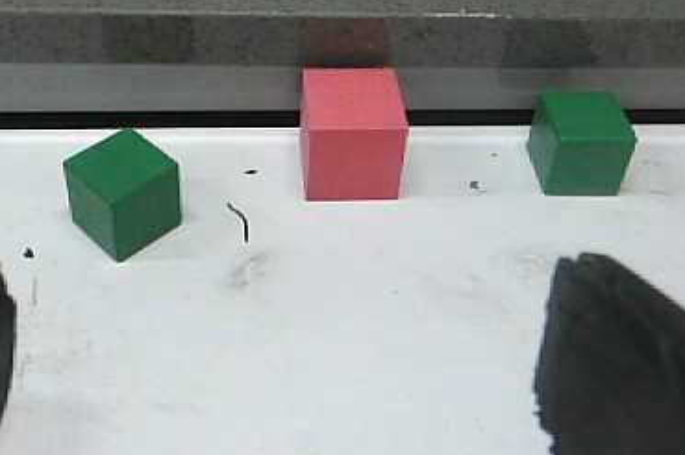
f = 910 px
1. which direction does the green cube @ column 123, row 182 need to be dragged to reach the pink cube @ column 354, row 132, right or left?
right
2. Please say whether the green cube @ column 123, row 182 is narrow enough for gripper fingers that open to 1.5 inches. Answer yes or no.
no
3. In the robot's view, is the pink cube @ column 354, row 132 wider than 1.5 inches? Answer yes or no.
yes
